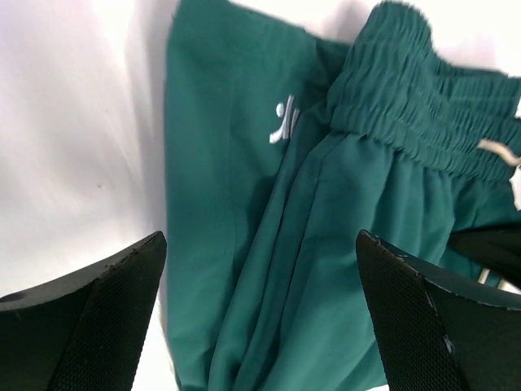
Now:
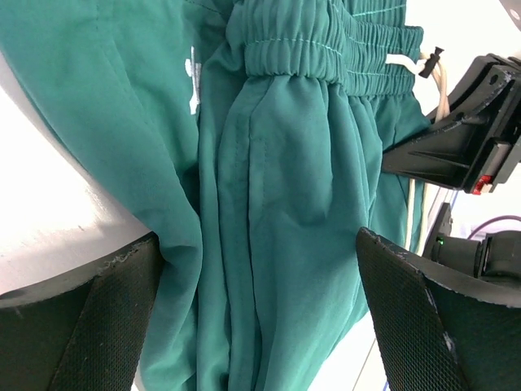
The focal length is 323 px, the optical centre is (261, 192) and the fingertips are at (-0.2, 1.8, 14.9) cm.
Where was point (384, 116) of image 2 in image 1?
[467, 197]
